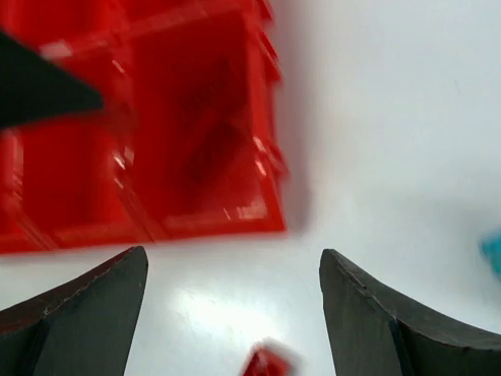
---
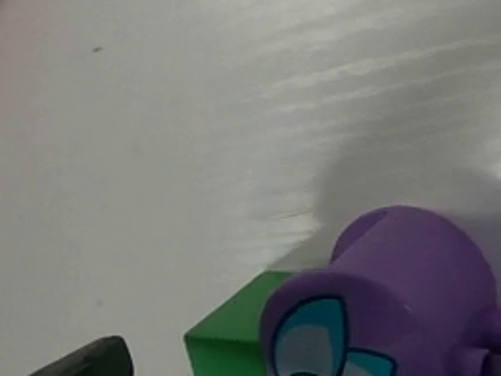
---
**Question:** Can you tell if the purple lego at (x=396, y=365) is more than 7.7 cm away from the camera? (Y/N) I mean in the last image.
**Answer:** Y.

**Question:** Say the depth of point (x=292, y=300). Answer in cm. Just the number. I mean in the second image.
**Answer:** 13.0

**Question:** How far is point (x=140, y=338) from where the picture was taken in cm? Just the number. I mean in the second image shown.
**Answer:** 20.9

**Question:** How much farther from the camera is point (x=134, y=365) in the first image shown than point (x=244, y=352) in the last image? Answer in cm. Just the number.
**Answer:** 22.5

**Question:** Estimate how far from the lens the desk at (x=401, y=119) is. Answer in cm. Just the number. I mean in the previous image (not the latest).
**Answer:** 33.0

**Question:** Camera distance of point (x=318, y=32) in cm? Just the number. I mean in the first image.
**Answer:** 36.5

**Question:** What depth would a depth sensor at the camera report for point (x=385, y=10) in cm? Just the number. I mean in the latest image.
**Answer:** 13.9

